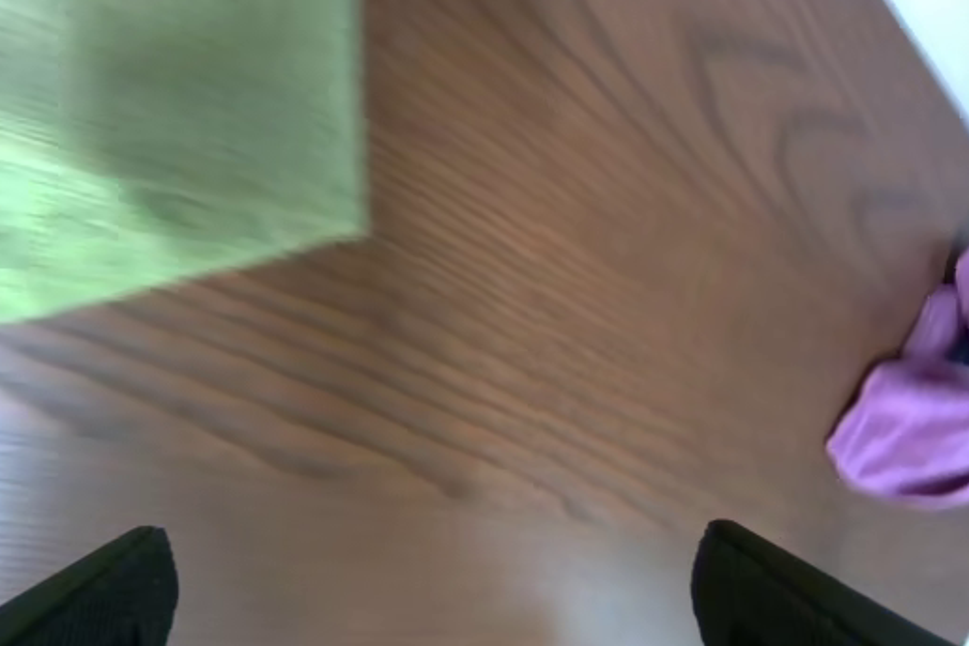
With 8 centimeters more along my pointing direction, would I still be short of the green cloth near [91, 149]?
Yes
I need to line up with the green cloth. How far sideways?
Left by 10.2 centimeters
